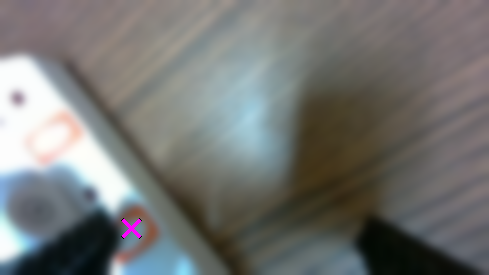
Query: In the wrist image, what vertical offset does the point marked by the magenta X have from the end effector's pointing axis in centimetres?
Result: 0.9 down
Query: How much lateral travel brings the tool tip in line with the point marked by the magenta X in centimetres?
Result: 4.8 to the left
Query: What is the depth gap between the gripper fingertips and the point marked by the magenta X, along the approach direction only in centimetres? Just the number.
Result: 0.8
